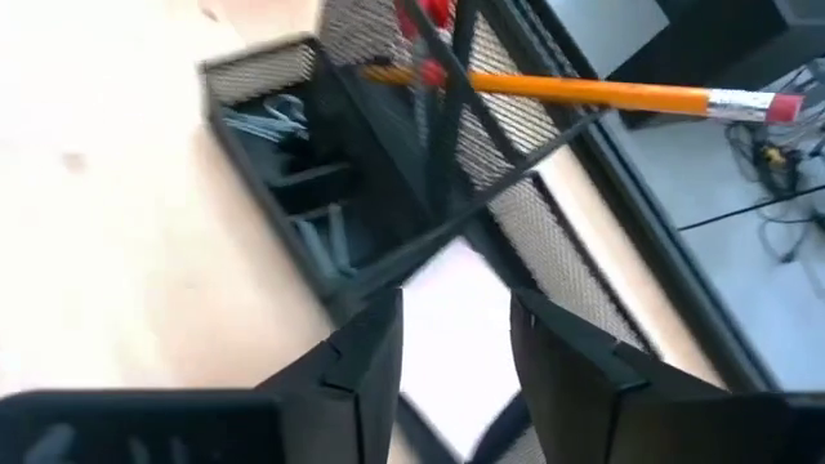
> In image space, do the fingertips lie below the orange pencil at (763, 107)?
yes
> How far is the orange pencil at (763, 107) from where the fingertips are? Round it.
10 cm
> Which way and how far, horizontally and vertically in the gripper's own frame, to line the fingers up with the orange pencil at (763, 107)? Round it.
right: 9 cm, up: 5 cm
